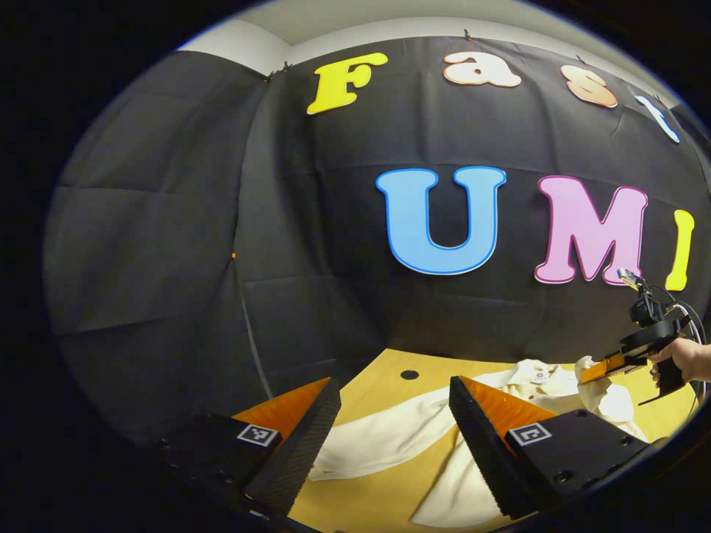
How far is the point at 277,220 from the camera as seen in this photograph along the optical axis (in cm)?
73.4

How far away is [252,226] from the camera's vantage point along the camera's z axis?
70.2cm

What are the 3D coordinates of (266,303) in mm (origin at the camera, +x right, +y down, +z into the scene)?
(-296, 135, 730)

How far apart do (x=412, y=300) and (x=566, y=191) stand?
0.558 m

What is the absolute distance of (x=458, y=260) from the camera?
55.9 cm

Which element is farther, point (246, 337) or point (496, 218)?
point (246, 337)

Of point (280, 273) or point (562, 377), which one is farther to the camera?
point (280, 273)

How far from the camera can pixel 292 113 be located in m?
0.651

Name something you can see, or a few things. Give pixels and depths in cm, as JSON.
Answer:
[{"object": "shirt", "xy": [535, 377], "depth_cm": 44.5}]

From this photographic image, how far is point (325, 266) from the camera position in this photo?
78.7 centimetres

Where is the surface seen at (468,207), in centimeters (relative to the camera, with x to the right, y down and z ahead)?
(27.2, -16.8, 51.7)

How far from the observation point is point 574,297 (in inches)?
16.33

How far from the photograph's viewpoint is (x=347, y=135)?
628 mm

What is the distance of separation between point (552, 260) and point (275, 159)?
2.922 feet

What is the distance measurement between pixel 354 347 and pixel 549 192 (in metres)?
0.839

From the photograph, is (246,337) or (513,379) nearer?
(513,379)

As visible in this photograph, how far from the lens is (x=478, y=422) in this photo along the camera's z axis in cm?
7.3

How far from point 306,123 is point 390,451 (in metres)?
1.036
